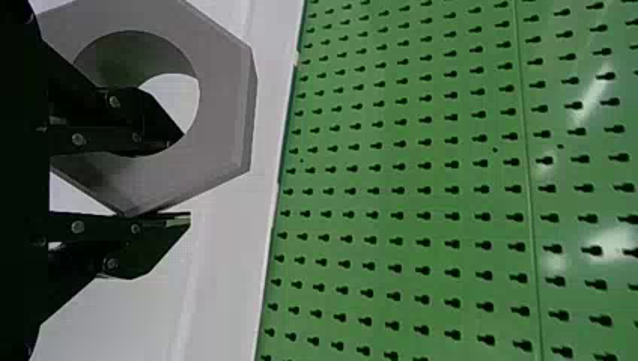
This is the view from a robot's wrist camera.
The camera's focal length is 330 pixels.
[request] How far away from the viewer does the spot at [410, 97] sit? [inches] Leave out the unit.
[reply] 27.2
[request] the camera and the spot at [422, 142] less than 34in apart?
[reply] yes
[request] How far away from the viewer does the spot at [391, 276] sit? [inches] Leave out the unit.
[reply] 23.5
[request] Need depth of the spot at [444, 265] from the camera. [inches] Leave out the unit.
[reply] 22.3
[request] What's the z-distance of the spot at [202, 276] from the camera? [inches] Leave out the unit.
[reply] 21.1
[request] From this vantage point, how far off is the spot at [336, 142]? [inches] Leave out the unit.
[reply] 28.8
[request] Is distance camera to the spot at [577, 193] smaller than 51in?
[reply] yes
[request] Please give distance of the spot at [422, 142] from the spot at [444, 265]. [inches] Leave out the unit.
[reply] 9.6
